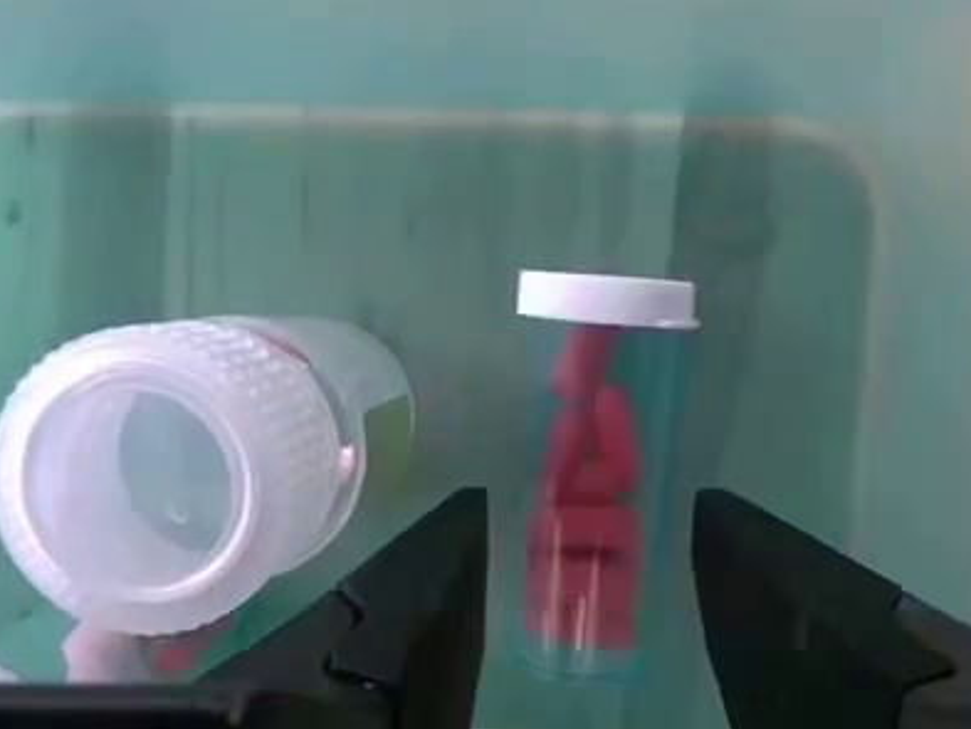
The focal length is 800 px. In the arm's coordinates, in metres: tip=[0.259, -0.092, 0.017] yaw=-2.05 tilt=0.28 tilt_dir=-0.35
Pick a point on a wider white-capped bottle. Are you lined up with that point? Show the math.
Wider white-capped bottle: pixel (184, 468)
Where the gripper would land: (597, 488)
Gap right in the image ≈ -0.046 m
Gap up in the image ≈ 0.012 m
Image right, in the arm's axes = (cos(yaw), sin(yaw)) = (cos(-2.05), sin(-2.05)) = (-0.461, -0.887)
Image up, in the arm's axes = (-sin(yaw), cos(yaw)) = (0.887, -0.461)
Move = gap right · image right + gap up · image up = -0.046 · (-0.461, -0.887) + 0.012 · (0.887, -0.461) = (0.032, 0.035) m
Goal = tip + move = (0.259, -0.092) + (0.032, 0.035) = (0.291, -0.057) m
Length of the move = √(0.032² + 0.035²) = 0.047 m
Lined up (within 0.02 m)? 0.047 ≥ 0.02, so no
